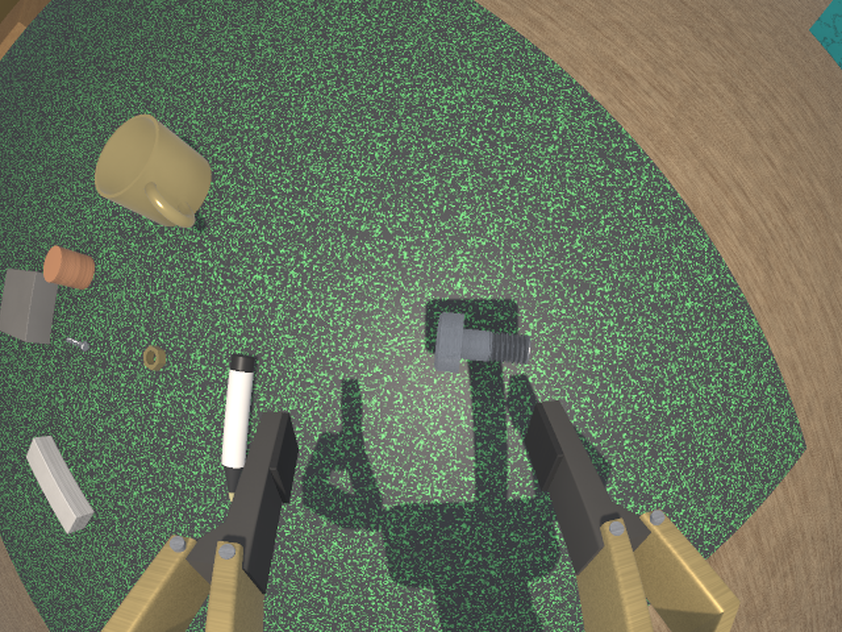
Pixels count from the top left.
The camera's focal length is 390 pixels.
Operator: In the gripper frame, what's the up/down move from the current aim to point (515, 129)? Tell me briefly.
Robot: About 9.2 cm up.
Operator: In the gripper frame, what's the up/down move from the current aim to the mug? Tell me briefly.
Robot: About 6.9 cm up.
Operator: In the gripper frame, what's the up/down move from the current aim to the block near (58, 485)? Tell me briefly.
Robot: About 20.3 cm down.
Operator: In the gripper frame, what's the up/down move from the current aim to point (362, 86)? Tell me briefly.
Robot: About 12.4 cm up.
Operator: Forward gap along the gripper's pointing direction between gripper tips and the nut? Tell me briefly.
Robot: About 14.4 cm along the axis.
Operator: How much more forward travel do the fingers need to be level with the bolt near (475, 345)? Tell me briefly.
Robot: Still 9.6 cm.
Operator: How far is it from the fingertips to the marker? Tell me briefly.
Robot: 18.2 cm, roughly.
